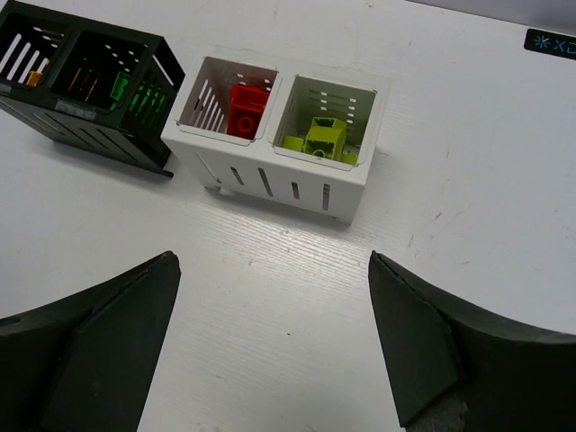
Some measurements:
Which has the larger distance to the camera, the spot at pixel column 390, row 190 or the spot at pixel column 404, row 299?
the spot at pixel column 390, row 190
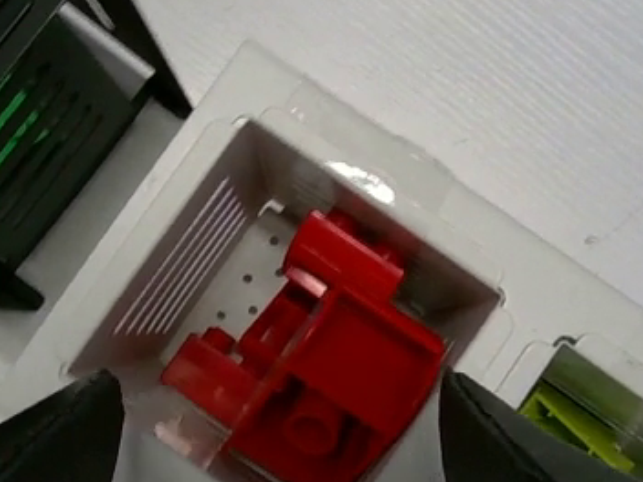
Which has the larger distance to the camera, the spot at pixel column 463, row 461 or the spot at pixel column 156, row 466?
the spot at pixel column 156, row 466
